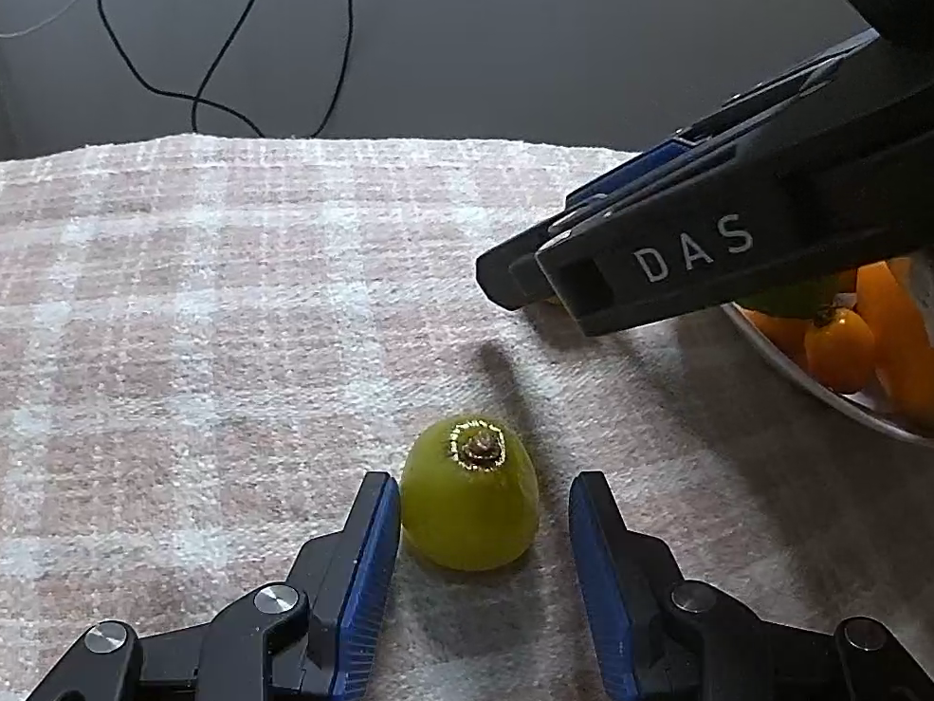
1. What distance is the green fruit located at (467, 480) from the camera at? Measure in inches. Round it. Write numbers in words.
four inches
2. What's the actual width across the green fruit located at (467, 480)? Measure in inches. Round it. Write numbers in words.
one inch
